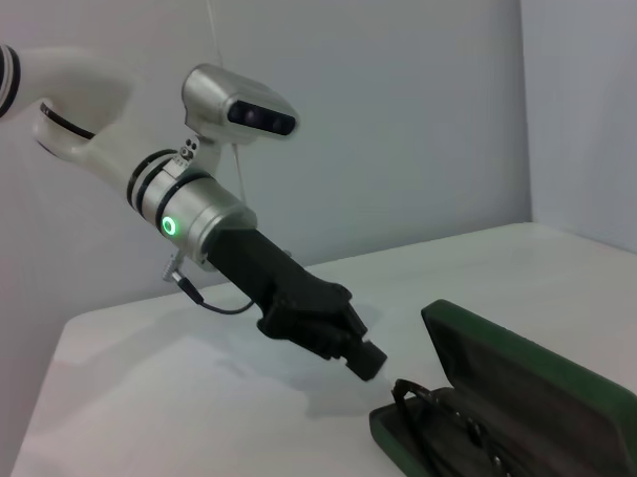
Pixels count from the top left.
(1) In this picture, how far from the camera is the surface at 198,108? I need it in meters. Round it.
Solution: Roughly 0.45 m.
(2) Depth estimate for the surface at 500,349, please. I need it in meters. Round it.
Solution: 0.35 m.
(3) What distance is the surface at 81,245 from the camera at? I need it in meters. Round it.
Solution: The camera is 0.74 m from the surface at 81,245.
(4) Which of the surface at 635,462 and the surface at 618,310 is at the front, depth-wise?
Solution: That's the surface at 635,462.
(5) How far is the surface at 32,232 from where the picture was taken? I need it in meters. Round it.
Solution: It's 0.72 m away.
(6) How far off is the surface at 566,103 from whoever took this picture? I need it in meters. Round it.
Solution: 0.77 m from the camera.
